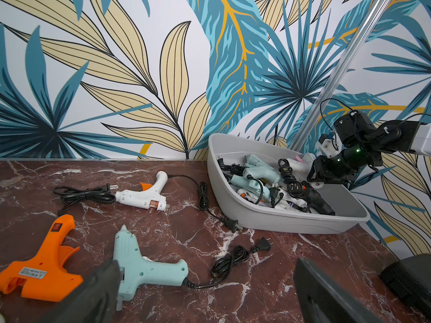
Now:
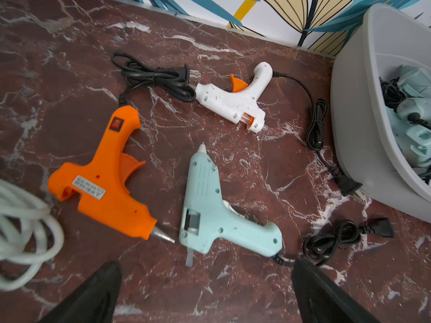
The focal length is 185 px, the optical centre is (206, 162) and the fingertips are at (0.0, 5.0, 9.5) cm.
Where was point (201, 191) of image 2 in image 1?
[123, 253]
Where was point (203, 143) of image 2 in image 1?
[124, 224]
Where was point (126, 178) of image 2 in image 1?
[64, 262]
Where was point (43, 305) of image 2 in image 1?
out of view
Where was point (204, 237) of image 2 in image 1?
[128, 282]
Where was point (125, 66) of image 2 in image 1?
[63, 193]
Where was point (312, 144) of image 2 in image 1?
[202, 207]
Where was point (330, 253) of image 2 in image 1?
[228, 269]
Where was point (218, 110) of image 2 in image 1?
[133, 203]
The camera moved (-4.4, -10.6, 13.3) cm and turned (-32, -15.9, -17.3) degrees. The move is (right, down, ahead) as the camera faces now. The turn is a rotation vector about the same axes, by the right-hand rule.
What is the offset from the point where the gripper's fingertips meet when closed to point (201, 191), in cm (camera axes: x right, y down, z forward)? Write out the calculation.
Same point in image 1: (123, 253)
Lens distortion: small, but non-square pixels can throw off triangulation
Depth by eye ≈ 19.8 cm
Right of the camera ≈ -0.6 cm
Down from the camera ≈ 2.9 cm
From the fingertips = (right, down, depth) - fingertips = (-0.6, 2.9, 19.8) - (0.0, 5.0, 9.5) = (-0.6, -2.1, 10.3) cm
Between the fingers? no
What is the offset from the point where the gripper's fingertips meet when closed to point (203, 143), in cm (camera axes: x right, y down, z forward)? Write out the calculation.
Same point in image 1: (124, 224)
Lens distortion: small, but non-square pixels can throw off triangulation
Depth by eye ≈ 22.5 cm
Right of the camera = (x - centre x) * depth / focal length = (203 - 206) * 22.5 / 185 = -0.4 cm
Down from the camera = (y - centre y) * depth / focal length = (143 - 162) * 22.5 / 185 = -2.3 cm
From the fingertips = (right, down, depth) - fingertips = (-0.4, -2.3, 22.5) - (0.0, 5.0, 9.5) = (-0.4, -7.3, 13.0) cm
Between the fingers? no
